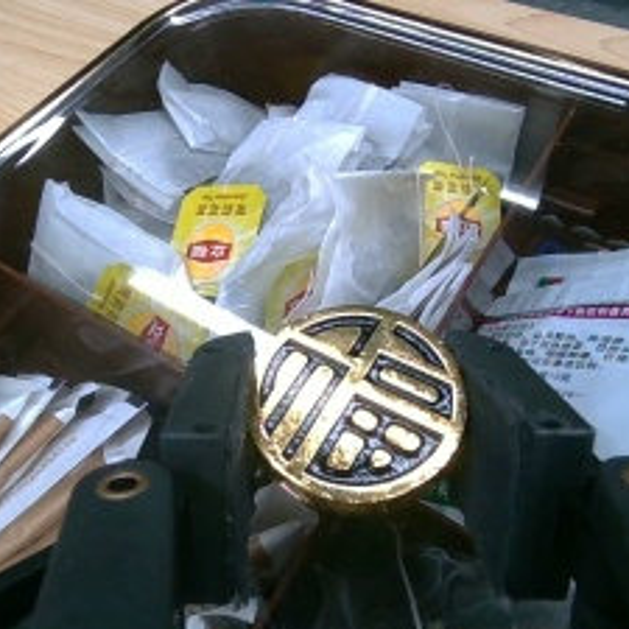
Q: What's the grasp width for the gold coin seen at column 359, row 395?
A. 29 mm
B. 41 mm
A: A
